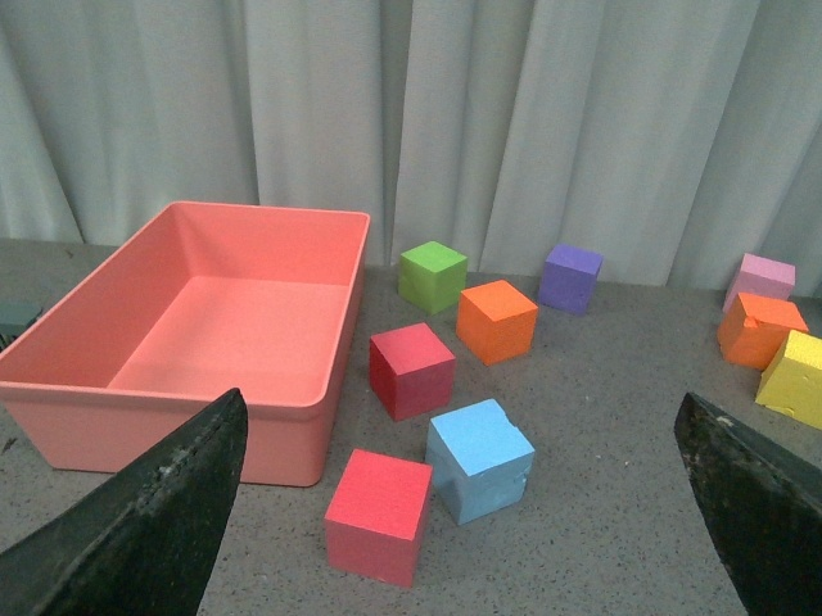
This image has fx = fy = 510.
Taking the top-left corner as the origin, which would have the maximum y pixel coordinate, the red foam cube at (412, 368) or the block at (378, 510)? The block
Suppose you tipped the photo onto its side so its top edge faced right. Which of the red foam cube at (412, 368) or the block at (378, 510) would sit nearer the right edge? The red foam cube
